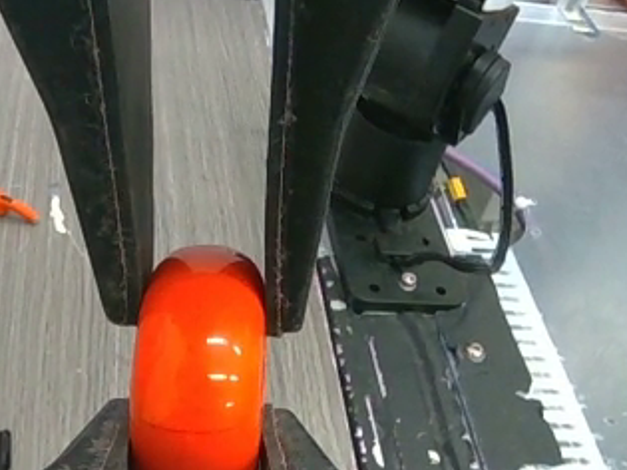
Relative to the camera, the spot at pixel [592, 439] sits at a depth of 0.42 meters.
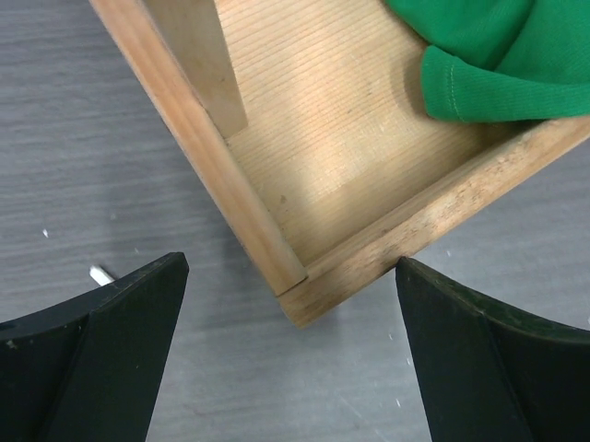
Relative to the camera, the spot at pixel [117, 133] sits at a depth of 0.19 meters.
